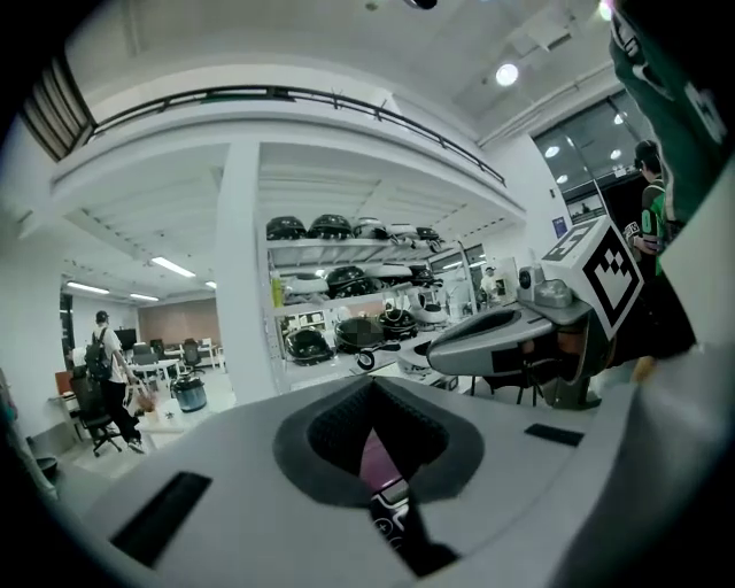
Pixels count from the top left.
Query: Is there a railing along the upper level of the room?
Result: Yes, a dark railing runs along the edge of the upper level.
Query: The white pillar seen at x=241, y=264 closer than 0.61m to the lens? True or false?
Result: false
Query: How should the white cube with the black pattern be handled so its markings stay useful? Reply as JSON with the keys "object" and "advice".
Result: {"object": "white cube with black pattern", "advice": "Avoid covering, scratching or smudging the patterned faces."}
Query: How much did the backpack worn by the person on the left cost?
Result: The photo can't show what the backpack cost, so I can't tell.
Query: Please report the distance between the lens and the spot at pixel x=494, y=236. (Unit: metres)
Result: Approximately 4.04m.
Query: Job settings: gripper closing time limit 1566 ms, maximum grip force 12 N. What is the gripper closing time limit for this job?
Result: The gripper closing time limit is 1566 ms.
